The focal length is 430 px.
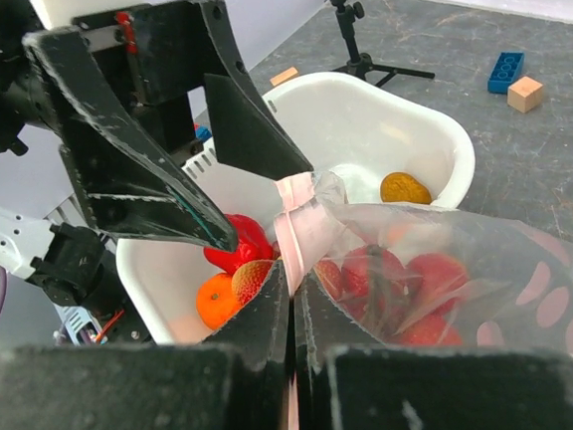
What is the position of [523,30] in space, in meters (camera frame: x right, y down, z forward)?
(0.367, -0.285, 0.653)

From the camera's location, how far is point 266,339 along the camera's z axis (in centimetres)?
8.0

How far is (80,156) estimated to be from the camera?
20.3 cm

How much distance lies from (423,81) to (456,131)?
12.18 inches

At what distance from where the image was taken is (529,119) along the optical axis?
552 millimetres

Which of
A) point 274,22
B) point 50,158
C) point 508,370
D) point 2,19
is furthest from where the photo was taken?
point 274,22

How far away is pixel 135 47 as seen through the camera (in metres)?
0.221

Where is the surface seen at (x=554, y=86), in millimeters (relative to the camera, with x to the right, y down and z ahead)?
(363, -174, 570)

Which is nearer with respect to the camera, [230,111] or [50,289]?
[230,111]

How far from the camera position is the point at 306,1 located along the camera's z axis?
3.187 ft

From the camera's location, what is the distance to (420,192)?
492mm

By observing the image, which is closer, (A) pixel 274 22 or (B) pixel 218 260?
(B) pixel 218 260

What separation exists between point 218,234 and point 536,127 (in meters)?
0.505

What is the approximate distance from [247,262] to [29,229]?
0.844ft

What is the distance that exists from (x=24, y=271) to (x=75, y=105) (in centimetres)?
40.1

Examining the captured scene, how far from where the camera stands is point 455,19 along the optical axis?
729mm

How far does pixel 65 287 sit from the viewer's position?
0.521 metres

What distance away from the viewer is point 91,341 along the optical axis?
61.1 cm

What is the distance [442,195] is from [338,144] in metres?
0.244

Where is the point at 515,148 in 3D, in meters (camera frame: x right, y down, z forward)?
(0.290, -0.084, 0.535)

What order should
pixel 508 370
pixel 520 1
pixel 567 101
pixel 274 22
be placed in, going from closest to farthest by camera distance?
1. pixel 508 370
2. pixel 567 101
3. pixel 520 1
4. pixel 274 22

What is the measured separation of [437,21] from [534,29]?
0.161 meters
